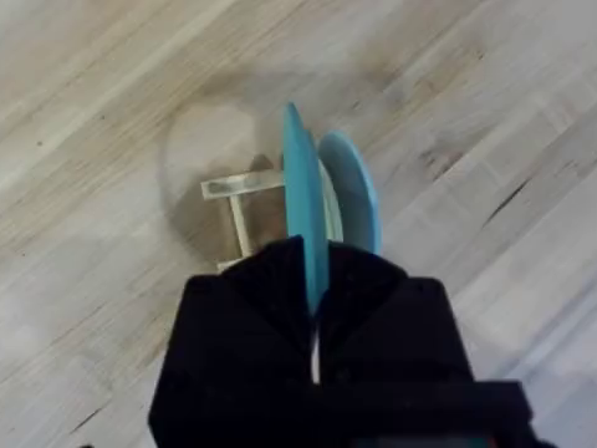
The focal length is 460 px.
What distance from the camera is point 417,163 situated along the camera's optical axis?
0.398 metres

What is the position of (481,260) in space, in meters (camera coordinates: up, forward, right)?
(-0.033, 0.408, 0.166)

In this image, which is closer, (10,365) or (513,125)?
(10,365)

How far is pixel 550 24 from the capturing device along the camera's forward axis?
404 millimetres

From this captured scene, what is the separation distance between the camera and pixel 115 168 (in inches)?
14.76

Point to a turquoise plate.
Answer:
(355, 198)

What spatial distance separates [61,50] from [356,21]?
0.798ft

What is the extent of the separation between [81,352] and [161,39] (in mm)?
266

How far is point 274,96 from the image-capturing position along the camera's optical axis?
384 millimetres

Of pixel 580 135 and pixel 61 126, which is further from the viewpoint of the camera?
pixel 580 135

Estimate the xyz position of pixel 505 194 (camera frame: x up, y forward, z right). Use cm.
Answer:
(2.7, 40.7, 18.7)

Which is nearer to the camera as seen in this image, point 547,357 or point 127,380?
point 127,380

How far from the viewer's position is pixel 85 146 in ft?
1.220

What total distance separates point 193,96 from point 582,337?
1.361 feet

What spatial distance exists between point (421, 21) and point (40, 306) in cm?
40.0

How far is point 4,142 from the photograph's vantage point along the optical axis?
366 mm

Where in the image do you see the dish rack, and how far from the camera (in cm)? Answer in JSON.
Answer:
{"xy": [238, 208], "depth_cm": 37.7}

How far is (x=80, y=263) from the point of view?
1.233 feet

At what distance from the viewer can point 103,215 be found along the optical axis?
37.6 cm
